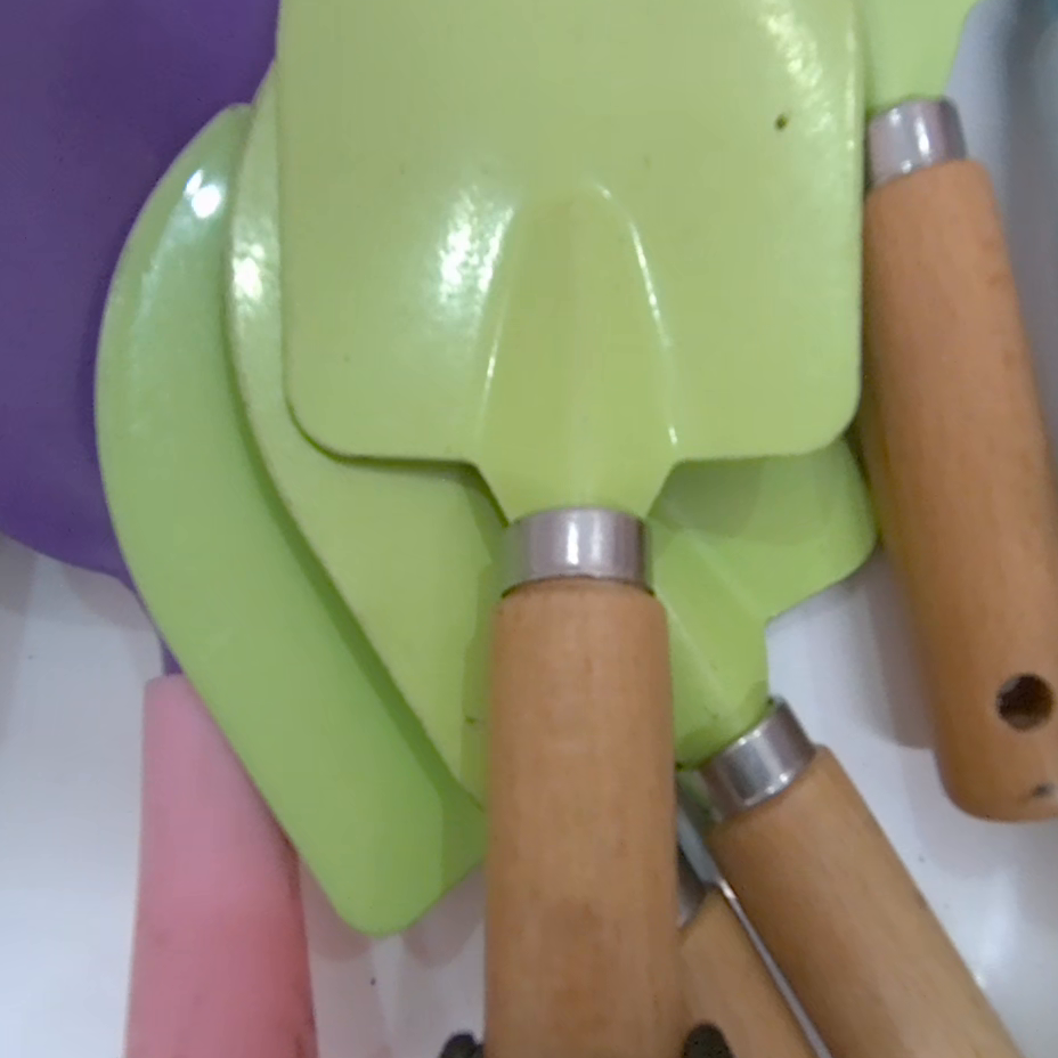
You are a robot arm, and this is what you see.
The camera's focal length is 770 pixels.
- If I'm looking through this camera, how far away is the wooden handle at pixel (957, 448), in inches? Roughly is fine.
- approx. 4 in
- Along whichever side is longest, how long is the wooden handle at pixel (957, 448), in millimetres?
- approx. 78 mm
